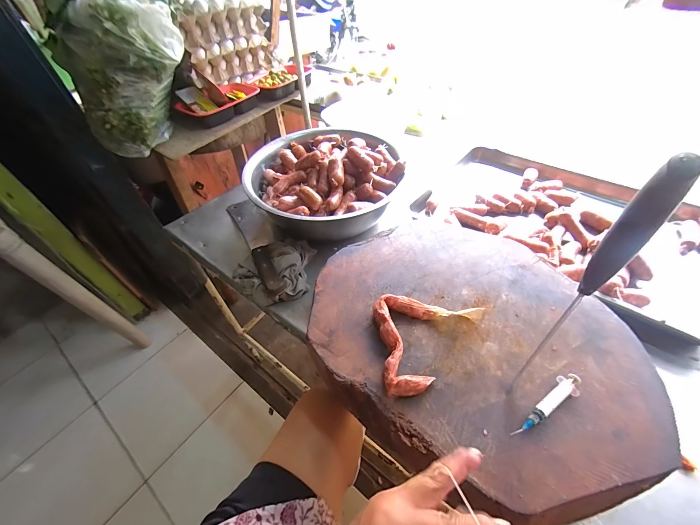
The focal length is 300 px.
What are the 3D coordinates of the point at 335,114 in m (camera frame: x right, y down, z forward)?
(-0.046, -0.473, 0.951)

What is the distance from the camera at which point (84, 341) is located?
122.8cm

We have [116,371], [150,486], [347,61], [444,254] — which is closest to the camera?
[444,254]

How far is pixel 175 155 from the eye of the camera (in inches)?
29.08

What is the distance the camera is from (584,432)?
1.079 feet

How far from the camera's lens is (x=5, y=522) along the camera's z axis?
3.002 feet

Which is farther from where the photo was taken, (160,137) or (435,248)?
(160,137)

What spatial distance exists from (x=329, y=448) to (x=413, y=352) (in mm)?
201

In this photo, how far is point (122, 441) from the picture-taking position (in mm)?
1030

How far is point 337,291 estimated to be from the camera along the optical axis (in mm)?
468

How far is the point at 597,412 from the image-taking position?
0.34 meters

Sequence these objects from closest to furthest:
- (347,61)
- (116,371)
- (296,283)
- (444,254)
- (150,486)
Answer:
1. (444,254)
2. (296,283)
3. (150,486)
4. (116,371)
5. (347,61)

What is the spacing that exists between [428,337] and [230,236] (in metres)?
0.52

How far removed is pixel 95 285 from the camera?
113.0cm

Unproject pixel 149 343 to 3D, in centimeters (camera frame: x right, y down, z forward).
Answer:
(-84.3, 34.1, 125.4)

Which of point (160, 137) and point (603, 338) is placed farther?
point (160, 137)

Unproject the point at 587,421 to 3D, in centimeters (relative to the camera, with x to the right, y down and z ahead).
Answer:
(26.9, 18.0, 33.7)

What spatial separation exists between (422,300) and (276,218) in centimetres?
39.9

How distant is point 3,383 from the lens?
118.2 cm

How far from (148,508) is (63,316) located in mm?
1023

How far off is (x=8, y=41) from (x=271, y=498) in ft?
3.87

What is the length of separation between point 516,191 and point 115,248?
1364 mm

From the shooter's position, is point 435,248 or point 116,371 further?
point 116,371
